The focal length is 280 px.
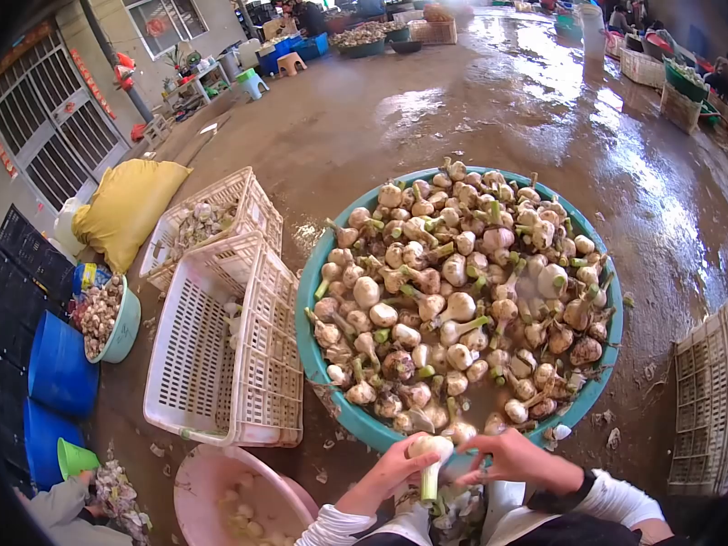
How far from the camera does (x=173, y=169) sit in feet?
5.588

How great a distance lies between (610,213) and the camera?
719 mm

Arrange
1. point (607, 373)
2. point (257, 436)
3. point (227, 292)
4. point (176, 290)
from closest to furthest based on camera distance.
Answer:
point (607, 373) → point (257, 436) → point (176, 290) → point (227, 292)

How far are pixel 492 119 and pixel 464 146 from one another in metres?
0.298

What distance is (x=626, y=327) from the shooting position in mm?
523

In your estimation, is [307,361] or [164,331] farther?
[164,331]

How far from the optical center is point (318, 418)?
2.226 feet

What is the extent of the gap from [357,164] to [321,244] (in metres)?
0.720

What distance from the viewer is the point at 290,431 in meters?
0.620

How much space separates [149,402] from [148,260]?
0.607 m

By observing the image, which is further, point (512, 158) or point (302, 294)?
point (512, 158)

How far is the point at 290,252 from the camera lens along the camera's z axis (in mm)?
1045

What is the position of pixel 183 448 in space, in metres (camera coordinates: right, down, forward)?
(-0.681, 0.662, 0.731)

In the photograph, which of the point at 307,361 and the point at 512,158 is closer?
the point at 307,361

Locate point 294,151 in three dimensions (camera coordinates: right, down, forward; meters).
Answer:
(-0.407, -0.701, 1.482)

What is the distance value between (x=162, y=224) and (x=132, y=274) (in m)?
0.813

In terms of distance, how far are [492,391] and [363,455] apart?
1.243 ft

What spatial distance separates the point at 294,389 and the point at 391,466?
45.1 cm

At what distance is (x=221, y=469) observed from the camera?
1.815ft

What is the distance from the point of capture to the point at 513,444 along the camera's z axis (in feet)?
0.870

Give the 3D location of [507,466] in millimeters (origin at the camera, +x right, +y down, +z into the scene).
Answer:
(172, 240, 249)

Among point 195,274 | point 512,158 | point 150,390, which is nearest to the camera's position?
point 150,390

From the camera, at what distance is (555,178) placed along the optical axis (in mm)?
879
